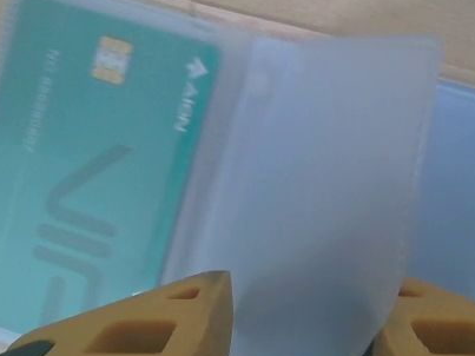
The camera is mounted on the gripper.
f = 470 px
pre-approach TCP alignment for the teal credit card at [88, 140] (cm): 5.4 left, then 1.4 up
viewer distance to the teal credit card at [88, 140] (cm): 12.2
